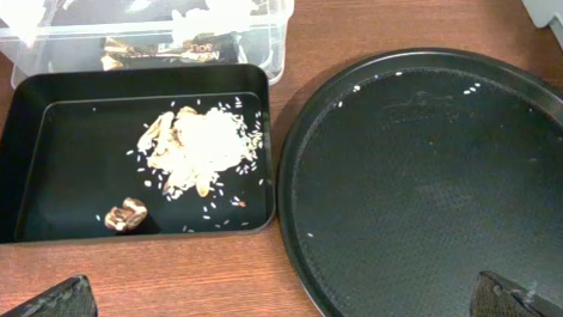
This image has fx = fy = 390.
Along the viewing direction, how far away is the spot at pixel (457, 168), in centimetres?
Approximately 41 centimetres.
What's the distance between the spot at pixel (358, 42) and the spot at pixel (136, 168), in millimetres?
Approximately 305 millimetres.
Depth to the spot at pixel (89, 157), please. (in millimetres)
Approximately 415 millimetres.
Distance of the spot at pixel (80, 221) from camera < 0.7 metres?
Yes.
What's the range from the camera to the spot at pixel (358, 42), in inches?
Approximately 19 inches.
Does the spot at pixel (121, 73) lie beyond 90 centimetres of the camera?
No.
